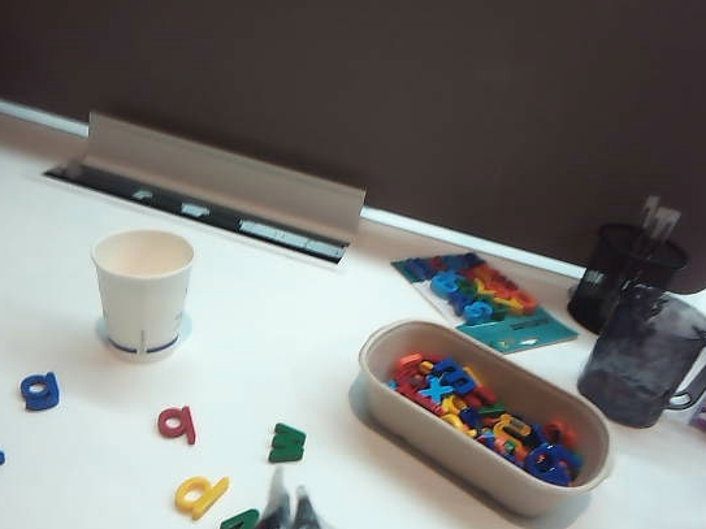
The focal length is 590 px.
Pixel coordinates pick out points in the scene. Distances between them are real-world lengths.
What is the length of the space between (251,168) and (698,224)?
1.714 feet

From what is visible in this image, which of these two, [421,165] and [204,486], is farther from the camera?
[421,165]

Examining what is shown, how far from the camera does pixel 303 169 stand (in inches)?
29.86

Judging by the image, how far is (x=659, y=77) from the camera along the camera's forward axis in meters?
0.614

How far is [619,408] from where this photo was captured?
51.1 cm

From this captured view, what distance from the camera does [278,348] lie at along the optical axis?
0.508 m

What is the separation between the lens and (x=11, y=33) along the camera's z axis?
0.767 metres

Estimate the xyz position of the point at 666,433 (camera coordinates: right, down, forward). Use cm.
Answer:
(27.2, 14.7, 51.6)

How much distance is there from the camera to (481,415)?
45.8cm

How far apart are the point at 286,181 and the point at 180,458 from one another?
41.1cm

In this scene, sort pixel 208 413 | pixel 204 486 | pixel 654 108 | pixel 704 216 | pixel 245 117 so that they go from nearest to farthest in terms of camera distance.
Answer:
1. pixel 204 486
2. pixel 208 413
3. pixel 654 108
4. pixel 704 216
5. pixel 245 117

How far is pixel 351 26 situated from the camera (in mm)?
662

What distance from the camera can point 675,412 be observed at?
54.4 cm

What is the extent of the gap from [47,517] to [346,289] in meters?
0.349

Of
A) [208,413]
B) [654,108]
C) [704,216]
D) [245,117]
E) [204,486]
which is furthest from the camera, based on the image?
[245,117]

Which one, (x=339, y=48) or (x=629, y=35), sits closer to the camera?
(x=629, y=35)

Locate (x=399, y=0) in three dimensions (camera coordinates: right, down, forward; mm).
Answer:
(50, -281, 638)

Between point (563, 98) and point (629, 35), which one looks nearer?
point (629, 35)

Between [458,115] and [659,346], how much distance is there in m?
0.336

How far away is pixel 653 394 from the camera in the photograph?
19.56 inches

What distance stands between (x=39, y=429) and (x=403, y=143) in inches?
19.31

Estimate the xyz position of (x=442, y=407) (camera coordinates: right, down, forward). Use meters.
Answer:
(0.068, 0.108, 0.445)

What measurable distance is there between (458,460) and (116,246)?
299mm
